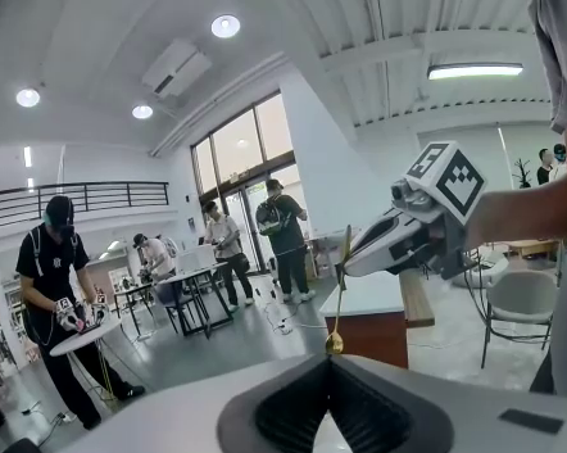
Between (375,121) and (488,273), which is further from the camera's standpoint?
(375,121)

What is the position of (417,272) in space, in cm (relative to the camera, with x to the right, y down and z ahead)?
(227.0, 73.3, 272.3)

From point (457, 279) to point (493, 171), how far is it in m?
2.325

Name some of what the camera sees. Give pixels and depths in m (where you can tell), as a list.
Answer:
- thin golden spoon (335,343)
- reddish cabinet (379,334): 0.721 m
- chair (520,299)

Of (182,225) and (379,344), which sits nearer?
(379,344)

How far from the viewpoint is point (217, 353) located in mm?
1611

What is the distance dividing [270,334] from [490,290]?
1.906m

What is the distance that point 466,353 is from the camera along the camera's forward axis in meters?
0.841

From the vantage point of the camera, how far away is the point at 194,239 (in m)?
5.925

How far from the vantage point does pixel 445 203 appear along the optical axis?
0.160 meters

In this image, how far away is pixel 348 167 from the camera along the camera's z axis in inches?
139.40

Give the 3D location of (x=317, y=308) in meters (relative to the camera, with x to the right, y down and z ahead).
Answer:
(0.382, 0.970, 2.127)

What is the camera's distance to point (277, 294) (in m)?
3.036

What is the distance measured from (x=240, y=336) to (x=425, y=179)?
2.183 meters

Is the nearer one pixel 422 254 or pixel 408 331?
pixel 422 254

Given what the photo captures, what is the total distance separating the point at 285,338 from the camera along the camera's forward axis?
162.6 centimetres

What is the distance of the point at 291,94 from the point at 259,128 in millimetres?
1243

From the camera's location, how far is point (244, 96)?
4.746 metres
